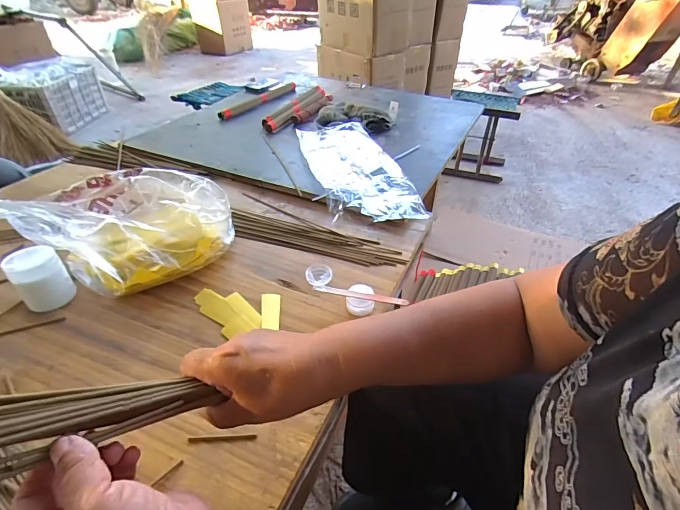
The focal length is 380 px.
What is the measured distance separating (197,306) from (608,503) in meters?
0.458

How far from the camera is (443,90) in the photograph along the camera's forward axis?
2098 mm

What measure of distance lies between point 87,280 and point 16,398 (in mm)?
336

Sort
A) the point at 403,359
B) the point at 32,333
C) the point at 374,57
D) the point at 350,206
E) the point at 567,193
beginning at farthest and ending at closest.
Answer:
1. the point at 374,57
2. the point at 567,193
3. the point at 350,206
4. the point at 32,333
5. the point at 403,359

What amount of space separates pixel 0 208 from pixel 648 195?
6.448ft

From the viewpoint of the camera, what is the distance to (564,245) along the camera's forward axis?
125.3 cm

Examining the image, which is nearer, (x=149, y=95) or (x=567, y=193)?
(x=567, y=193)

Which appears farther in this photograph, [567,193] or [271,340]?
[567,193]

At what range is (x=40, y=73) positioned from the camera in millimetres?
1997

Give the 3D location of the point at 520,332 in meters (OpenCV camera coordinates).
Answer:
(0.146, 0.063, 0.301)

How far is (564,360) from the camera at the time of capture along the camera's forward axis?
0.293 metres

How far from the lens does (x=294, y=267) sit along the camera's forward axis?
1.863 feet

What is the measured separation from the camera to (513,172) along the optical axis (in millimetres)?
1661

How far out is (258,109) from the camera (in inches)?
40.70

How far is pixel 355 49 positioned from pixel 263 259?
1501 mm

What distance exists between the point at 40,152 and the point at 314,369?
2.065m

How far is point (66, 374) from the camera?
16.79 inches

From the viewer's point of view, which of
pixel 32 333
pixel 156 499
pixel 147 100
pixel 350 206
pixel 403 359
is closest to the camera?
pixel 156 499

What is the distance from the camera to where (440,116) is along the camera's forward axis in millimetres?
1006

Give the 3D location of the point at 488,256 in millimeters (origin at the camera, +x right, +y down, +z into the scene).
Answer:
(490, 6, 1230)

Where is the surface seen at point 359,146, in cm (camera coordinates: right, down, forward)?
(4.4, -23.6, 82.4)

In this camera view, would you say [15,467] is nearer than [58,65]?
Yes

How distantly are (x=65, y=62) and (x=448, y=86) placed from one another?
2.067 meters
